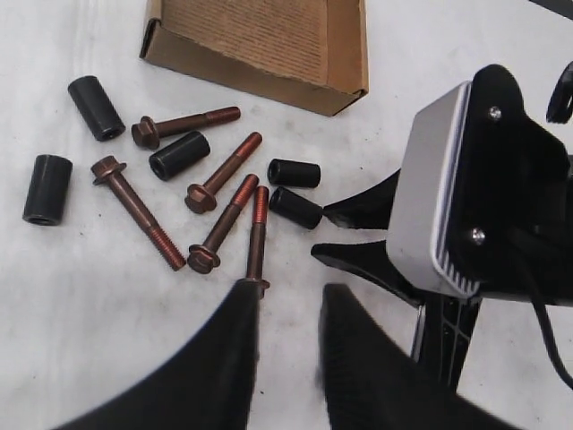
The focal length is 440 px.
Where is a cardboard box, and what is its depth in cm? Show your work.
Pixel: (260, 81)
Opposite edges: (141, 58), (367, 58)
Size in pixels = 367 − 141 = 226 px
True size ≈ 15.8 cm
Depth = focal length × true size ÷ size in pixels = 440 × 15.8 ÷ 226 = 30.8 cm
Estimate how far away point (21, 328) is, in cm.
21.1
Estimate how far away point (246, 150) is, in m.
0.290
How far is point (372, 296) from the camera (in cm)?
31.2
